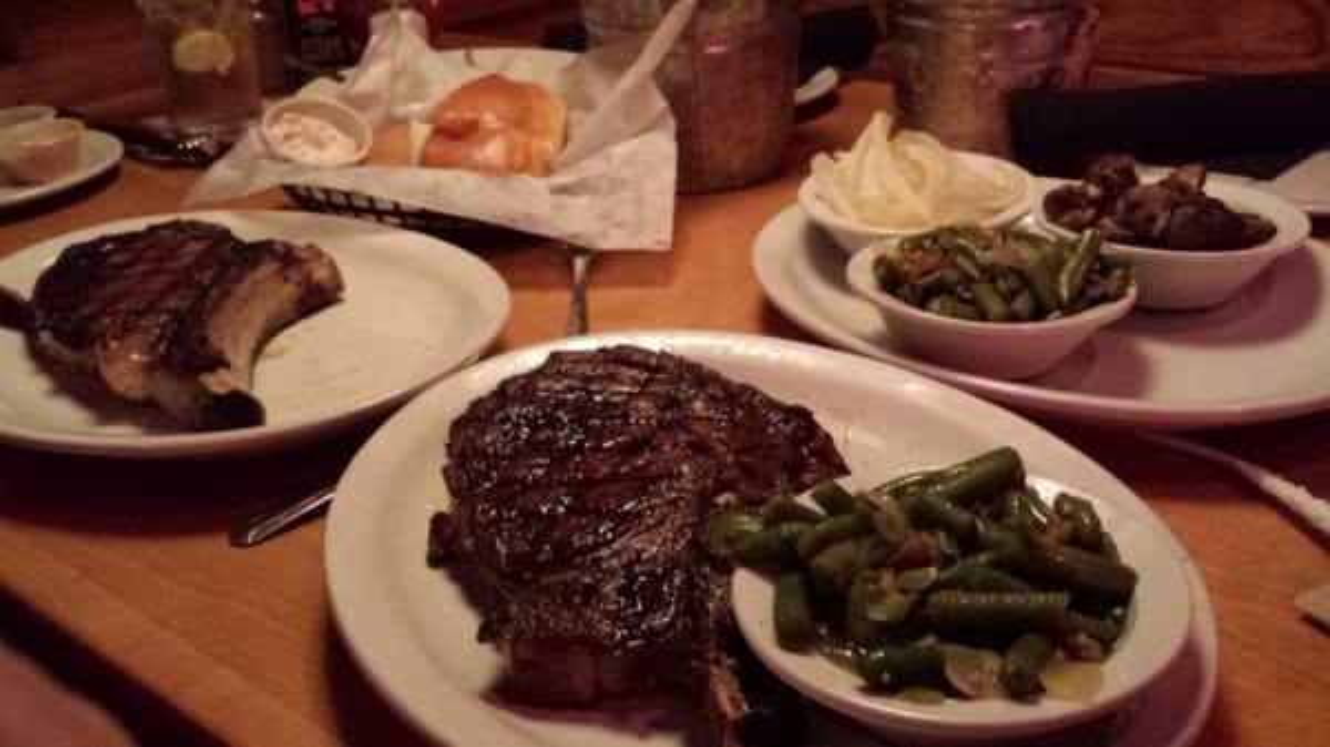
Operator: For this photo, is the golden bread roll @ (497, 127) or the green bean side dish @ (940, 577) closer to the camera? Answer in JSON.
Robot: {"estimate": "green bean side dish"}
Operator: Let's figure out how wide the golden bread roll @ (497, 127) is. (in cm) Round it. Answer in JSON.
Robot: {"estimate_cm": 8}
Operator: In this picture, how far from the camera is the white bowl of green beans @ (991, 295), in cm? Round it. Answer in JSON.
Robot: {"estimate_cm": 72}
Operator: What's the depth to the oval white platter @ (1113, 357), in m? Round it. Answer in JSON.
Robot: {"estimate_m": 0.75}
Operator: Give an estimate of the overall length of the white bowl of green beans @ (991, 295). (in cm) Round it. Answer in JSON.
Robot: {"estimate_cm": 12}
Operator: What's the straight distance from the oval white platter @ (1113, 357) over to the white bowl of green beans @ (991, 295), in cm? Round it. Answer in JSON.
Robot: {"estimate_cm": 7}
